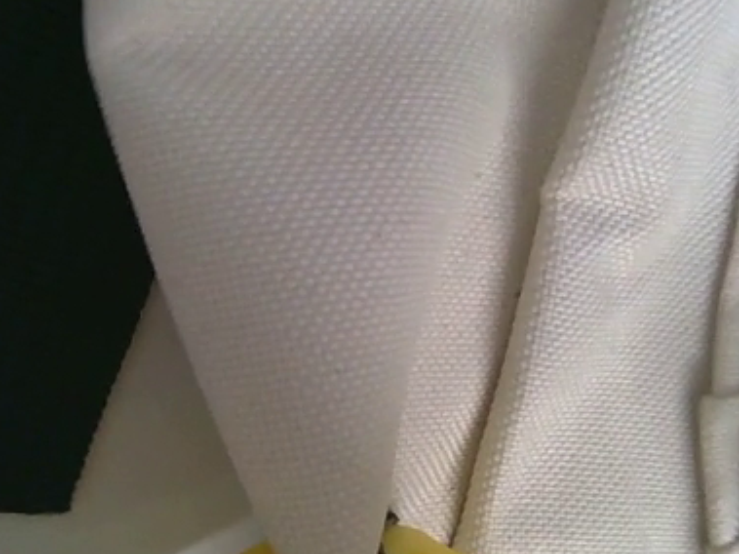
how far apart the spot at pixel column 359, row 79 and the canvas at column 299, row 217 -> 16 mm
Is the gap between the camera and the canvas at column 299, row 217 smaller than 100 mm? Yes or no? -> Yes.
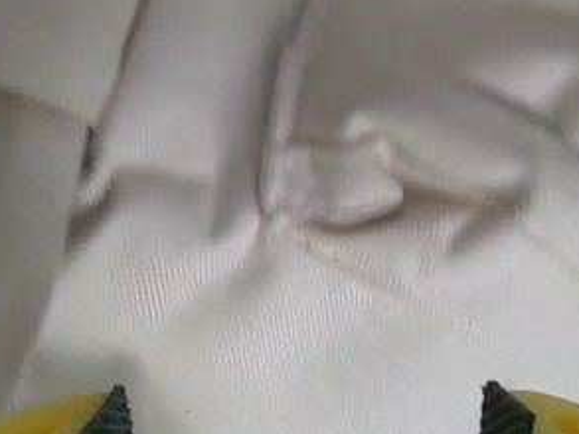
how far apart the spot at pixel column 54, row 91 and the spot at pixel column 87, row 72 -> 6 mm
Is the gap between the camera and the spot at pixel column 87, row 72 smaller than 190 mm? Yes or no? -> Yes.
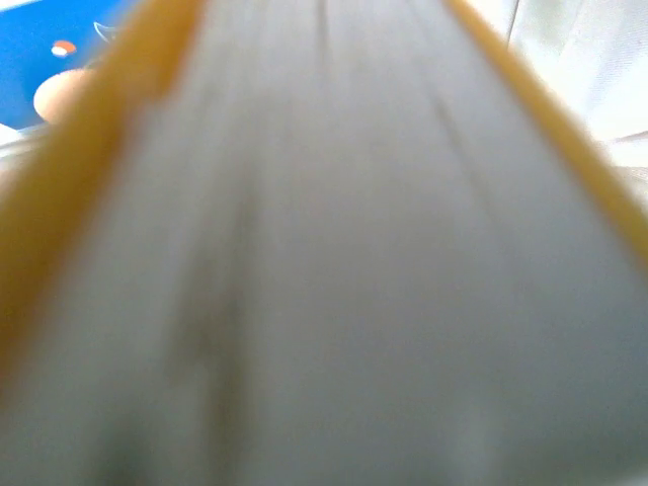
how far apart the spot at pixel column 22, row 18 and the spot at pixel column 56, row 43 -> 38 mm
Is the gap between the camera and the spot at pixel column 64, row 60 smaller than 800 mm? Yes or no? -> Yes.
